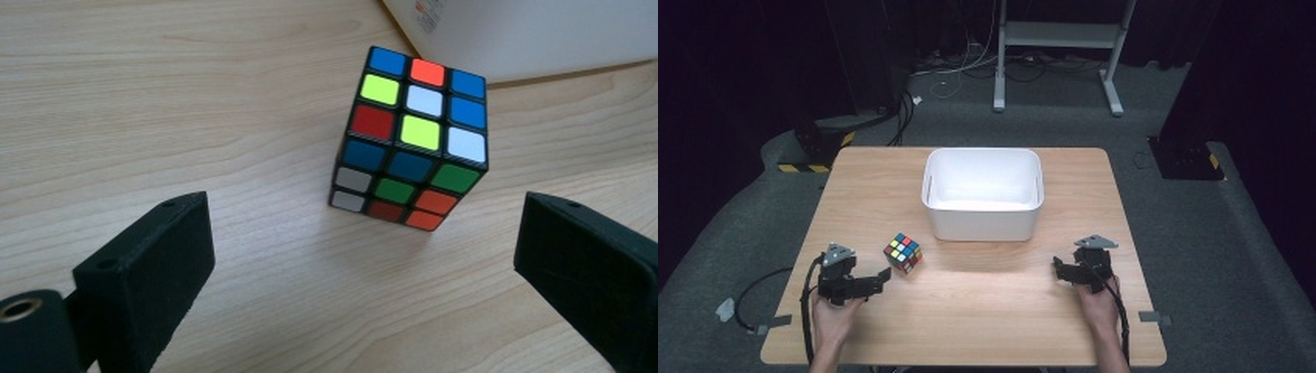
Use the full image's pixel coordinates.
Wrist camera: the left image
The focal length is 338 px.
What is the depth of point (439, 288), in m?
0.158
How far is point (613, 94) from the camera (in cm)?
25.6
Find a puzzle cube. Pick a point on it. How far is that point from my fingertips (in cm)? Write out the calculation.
Where the fingertips would meet: at (357, 209), depth: about 11.4 cm
Puzzle cube: at (412, 141), depth: about 12.7 cm
Ahead = object depth - fingertip depth = 12.7 - 11.4 = 1.3 cm
Right of the fingertips: about 2.2 cm
Down from the fingertips: about -2.5 cm
Total distance = sqrt(ahead^2 + right^2 + down^2) = sqrt(1.3^2 + 2.2^2 + (-2.5)^2) = 3.6 cm
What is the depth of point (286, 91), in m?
0.212
